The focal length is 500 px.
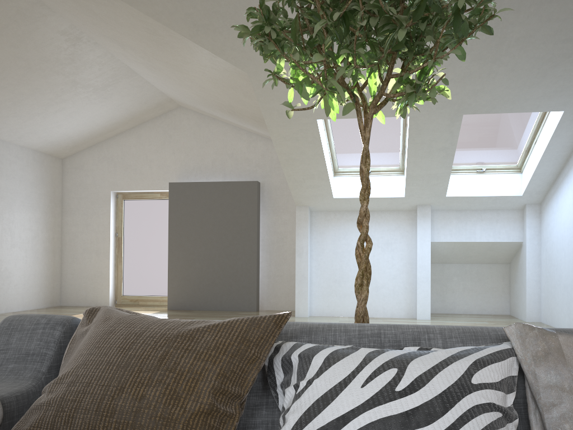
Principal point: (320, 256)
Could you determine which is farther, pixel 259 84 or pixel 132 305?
pixel 132 305

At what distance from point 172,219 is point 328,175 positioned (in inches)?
132

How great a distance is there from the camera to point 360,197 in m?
1.62

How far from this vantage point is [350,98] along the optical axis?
59.1 inches

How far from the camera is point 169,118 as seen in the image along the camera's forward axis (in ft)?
29.9

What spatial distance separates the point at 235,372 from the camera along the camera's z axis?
101 centimetres

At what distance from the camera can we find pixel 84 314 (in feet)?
4.11

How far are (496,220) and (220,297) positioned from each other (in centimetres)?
468

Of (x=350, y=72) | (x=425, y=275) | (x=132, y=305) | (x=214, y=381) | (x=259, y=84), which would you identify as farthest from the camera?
(x=132, y=305)

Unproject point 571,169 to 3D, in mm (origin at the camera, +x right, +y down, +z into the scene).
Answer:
(3054, -1058, 6050)

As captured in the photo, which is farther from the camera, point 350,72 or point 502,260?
point 502,260

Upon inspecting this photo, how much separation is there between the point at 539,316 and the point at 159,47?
6.12 metres

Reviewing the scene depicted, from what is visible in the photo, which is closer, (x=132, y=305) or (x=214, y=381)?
(x=214, y=381)

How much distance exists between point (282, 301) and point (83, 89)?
4.56m

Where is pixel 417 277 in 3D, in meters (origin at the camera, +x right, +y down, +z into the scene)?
(1.44, 0.32, 7.44)

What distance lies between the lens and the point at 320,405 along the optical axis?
2.95 ft

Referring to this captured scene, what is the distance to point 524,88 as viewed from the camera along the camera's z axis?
5.05 metres

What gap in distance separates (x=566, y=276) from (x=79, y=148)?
8.43 metres

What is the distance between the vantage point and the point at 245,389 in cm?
102

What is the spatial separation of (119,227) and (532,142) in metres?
7.26

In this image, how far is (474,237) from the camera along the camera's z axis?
750 centimetres

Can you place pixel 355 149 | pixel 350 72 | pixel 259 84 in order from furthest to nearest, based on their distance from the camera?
1. pixel 355 149
2. pixel 259 84
3. pixel 350 72

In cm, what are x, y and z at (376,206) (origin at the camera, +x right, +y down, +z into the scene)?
(85, -76, 757)
